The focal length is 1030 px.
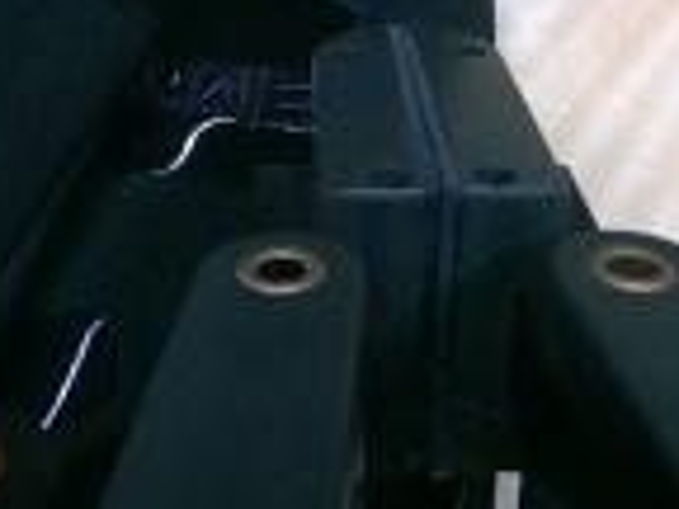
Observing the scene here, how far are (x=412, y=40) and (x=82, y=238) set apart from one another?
0.126ft

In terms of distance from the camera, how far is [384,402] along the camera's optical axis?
0.084m

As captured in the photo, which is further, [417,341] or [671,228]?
[671,228]

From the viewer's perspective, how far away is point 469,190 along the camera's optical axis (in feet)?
0.257

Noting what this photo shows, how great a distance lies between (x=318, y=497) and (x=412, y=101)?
45mm

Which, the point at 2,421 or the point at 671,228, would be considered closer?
the point at 2,421

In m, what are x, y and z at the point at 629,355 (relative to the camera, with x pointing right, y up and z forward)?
(0.018, -0.006, 0.067)

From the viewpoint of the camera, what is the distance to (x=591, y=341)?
0.069 metres

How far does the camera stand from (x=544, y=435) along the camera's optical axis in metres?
0.078

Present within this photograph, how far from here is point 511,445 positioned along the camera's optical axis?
8.5 cm

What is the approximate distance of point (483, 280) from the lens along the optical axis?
8.1 cm

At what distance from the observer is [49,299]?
99 mm

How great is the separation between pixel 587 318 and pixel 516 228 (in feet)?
0.038

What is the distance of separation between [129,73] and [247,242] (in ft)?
0.111

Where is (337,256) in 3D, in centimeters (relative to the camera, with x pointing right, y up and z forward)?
(0.0, 0.0, 7.6)

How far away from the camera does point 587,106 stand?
0.395ft

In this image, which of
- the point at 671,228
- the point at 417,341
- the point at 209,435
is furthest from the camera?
the point at 671,228

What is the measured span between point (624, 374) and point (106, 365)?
0.170ft

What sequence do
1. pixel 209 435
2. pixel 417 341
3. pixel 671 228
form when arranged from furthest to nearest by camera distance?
pixel 671 228
pixel 417 341
pixel 209 435

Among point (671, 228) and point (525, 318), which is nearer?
point (525, 318)

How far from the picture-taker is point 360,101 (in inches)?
3.60

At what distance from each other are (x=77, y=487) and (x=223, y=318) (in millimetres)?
14

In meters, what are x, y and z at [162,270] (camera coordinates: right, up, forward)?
(-0.017, -0.001, 0.100)
